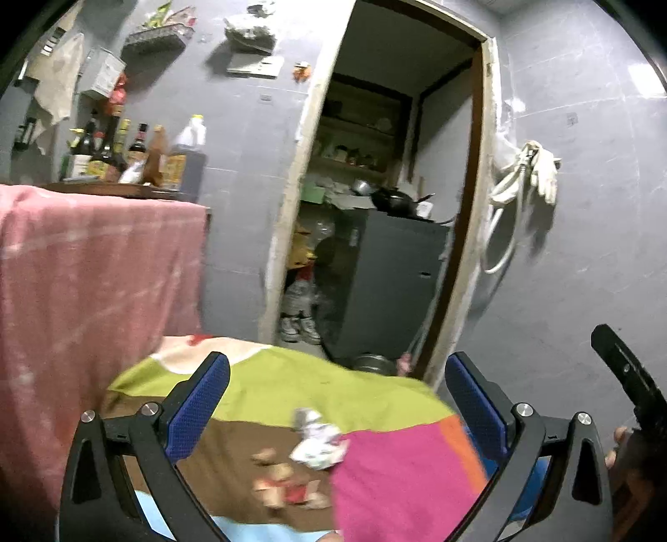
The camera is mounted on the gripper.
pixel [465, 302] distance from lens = 93 cm.
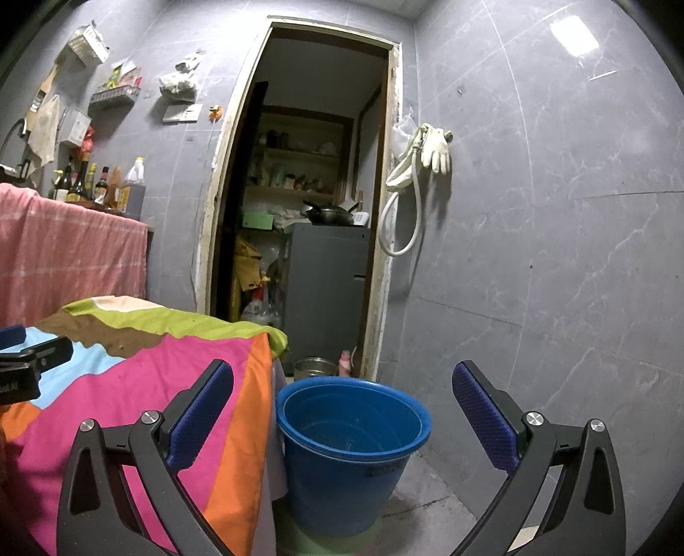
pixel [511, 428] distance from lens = 6 cm.
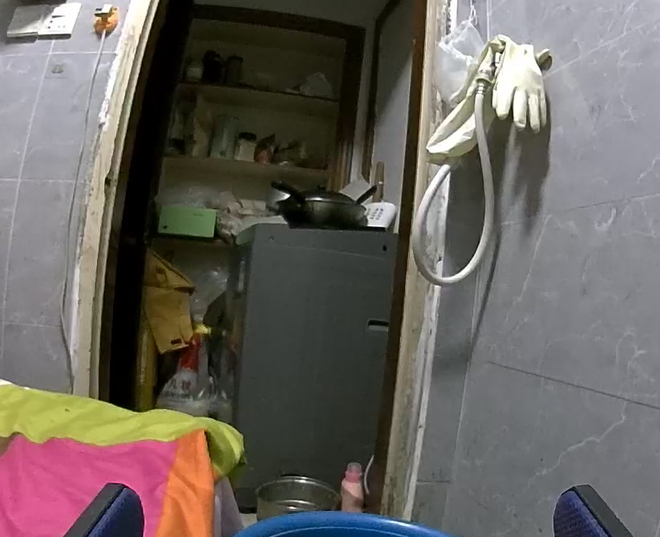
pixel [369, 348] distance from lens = 142 cm.
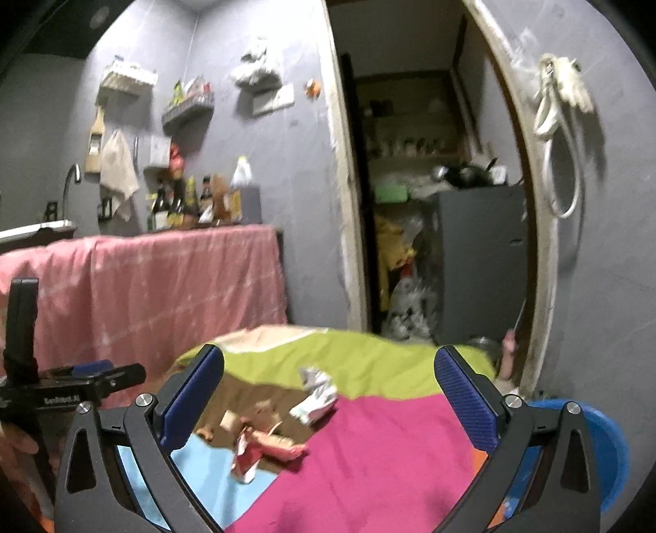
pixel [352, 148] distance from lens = 82 cm.
